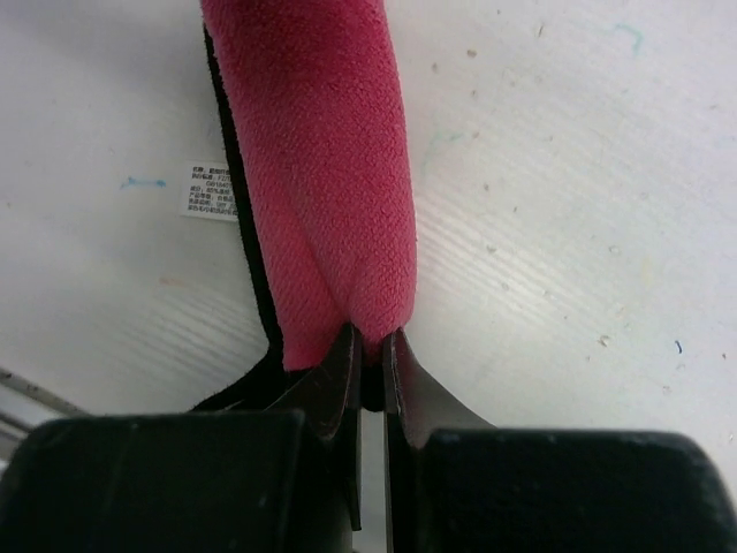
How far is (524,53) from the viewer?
6.90 inches

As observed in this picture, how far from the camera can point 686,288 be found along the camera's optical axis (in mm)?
178

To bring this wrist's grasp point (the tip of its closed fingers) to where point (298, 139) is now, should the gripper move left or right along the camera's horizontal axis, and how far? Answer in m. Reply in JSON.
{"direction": "left", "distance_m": 0.022}

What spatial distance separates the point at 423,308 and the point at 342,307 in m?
0.043

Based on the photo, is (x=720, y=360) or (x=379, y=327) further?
(x=720, y=360)

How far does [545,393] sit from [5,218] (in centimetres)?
20.9

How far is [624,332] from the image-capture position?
17.6cm

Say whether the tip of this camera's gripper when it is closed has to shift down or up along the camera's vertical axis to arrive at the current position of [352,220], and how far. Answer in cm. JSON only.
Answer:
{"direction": "up", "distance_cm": 3.6}

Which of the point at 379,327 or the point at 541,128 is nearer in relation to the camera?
the point at 379,327

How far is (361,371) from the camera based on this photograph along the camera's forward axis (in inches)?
4.39

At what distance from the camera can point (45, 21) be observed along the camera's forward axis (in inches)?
6.38

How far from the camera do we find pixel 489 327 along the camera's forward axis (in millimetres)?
172

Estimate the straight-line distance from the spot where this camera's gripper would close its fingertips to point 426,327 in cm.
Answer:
2.9

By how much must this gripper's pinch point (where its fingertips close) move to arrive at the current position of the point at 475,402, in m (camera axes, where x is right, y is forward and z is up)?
(0.038, 0.022, -0.027)

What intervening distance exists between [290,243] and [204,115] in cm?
6.8

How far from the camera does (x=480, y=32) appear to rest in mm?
174

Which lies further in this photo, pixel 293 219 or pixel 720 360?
pixel 720 360

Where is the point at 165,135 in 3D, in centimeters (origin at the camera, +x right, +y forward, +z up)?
(-7.8, 16.4, 5.4)

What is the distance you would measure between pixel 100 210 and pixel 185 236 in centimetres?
3.2

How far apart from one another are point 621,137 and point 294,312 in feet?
0.472

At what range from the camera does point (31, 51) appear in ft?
0.530

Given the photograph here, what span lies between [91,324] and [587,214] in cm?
19.0

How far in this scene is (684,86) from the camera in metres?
0.180

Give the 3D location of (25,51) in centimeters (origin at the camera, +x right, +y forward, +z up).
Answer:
(-12.7, 16.1, 8.4)

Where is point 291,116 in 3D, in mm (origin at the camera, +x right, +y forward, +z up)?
(-25, 131, 48)
